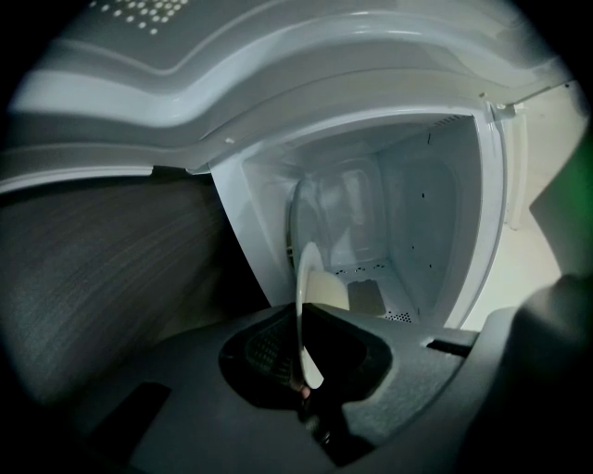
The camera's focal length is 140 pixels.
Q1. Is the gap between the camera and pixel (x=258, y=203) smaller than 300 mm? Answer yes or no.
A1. yes

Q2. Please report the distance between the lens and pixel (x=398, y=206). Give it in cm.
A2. 25.1 cm

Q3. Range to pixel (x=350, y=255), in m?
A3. 0.389 m

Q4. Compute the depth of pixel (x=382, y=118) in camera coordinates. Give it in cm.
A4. 6.6 cm

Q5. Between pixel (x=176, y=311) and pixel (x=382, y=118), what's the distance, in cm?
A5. 18.2 cm

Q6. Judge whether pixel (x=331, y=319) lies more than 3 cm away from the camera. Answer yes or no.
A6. yes

